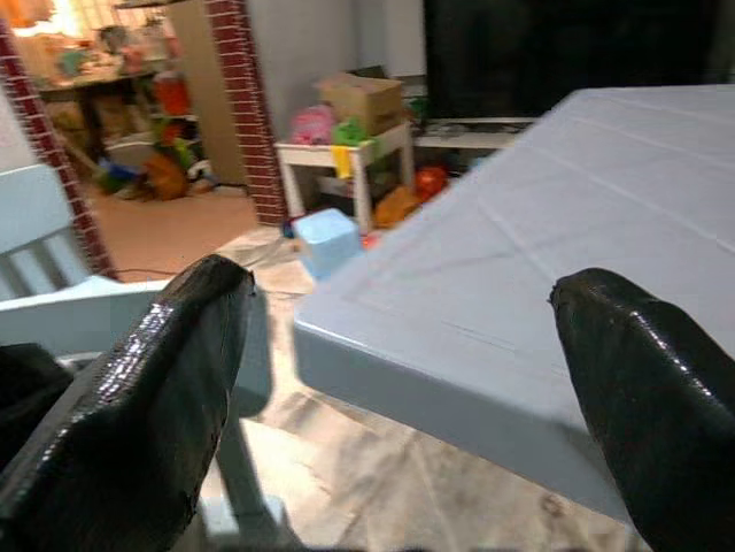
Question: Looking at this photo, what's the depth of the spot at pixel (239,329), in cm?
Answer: 9.4 centimeters

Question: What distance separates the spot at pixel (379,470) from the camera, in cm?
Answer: 104.1 centimeters

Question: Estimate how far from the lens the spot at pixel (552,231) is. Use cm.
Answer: 32.0 centimeters

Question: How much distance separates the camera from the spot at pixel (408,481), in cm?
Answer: 100.8 centimeters

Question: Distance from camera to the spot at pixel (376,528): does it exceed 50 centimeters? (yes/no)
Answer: Yes

